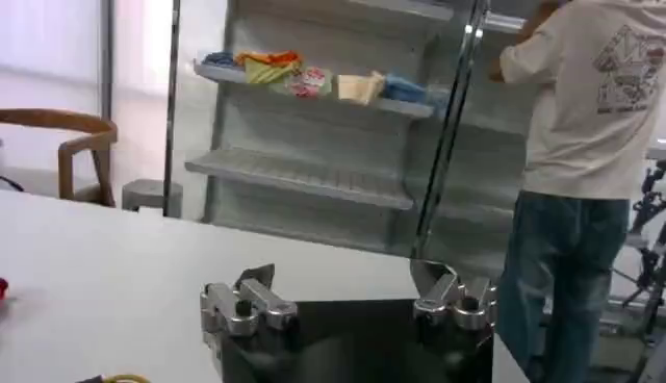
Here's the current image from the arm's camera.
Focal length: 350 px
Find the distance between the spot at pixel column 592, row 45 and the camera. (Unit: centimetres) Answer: 97.9 centimetres
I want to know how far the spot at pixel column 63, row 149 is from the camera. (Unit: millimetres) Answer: 1326 millimetres
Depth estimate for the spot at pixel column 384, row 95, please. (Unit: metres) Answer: 1.283 metres
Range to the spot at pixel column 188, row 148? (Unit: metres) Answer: 1.361 metres
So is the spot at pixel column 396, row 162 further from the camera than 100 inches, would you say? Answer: No
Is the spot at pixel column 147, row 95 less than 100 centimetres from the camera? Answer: No
